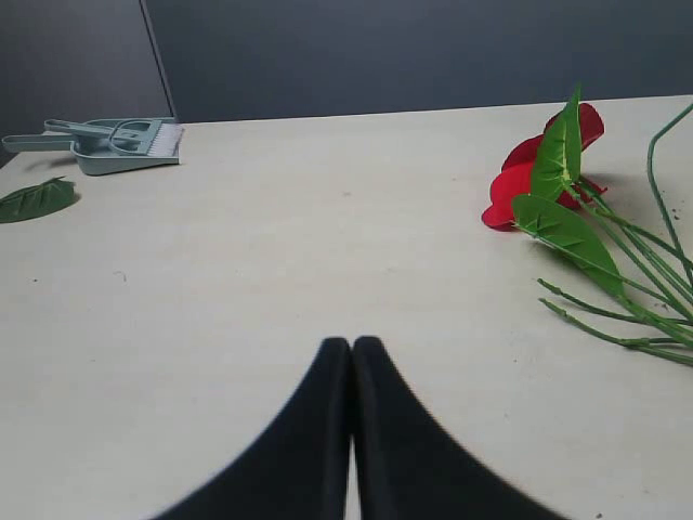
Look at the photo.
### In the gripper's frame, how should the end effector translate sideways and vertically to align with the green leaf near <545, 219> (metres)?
Right: 0.142 metres and down: 0.052 metres

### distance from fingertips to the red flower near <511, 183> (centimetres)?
35.6 centimetres

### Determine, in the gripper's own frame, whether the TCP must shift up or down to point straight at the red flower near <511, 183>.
Down

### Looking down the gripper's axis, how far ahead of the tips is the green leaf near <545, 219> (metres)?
0.263 metres

